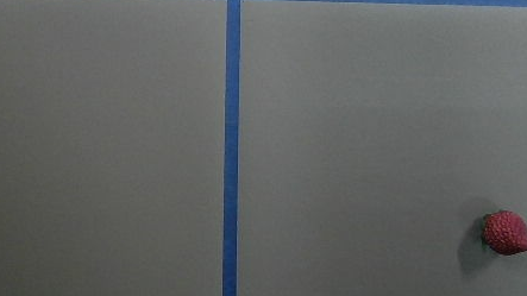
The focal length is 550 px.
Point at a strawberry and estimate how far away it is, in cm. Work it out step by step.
Position in the image: (506, 232)
Edge pixels: (482, 238), (526, 227)
Size in the image = √((526 - 482)² + (238 - 227)²) = 45 px
Actual size ≈ 3.1 cm
Distance from the camera = focal length · actual size / size in the image = 550 · 3.1 / 45 = 37.9 cm
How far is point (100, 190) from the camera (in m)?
0.385
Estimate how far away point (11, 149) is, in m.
0.380
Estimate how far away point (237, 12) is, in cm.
39.6
